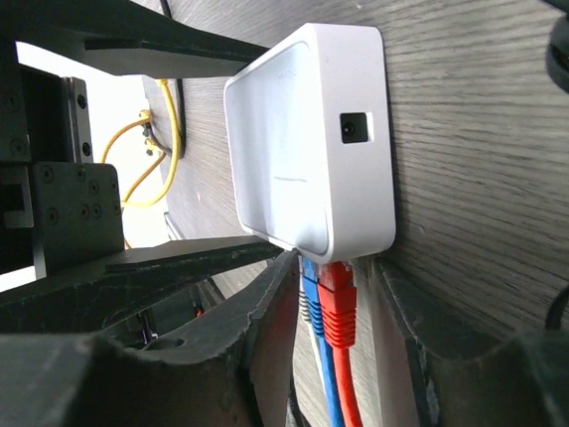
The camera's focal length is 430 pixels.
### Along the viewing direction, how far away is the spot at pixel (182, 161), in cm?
Approximately 51 cm.

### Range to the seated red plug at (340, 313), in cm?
Close to 15 cm.

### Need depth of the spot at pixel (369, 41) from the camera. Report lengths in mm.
Around 119 mm.

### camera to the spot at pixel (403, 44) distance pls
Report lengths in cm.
It's about 11 cm away.

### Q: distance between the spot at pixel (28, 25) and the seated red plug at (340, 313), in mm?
roughly 131 mm

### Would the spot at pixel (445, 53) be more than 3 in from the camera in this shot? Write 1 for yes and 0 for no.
1

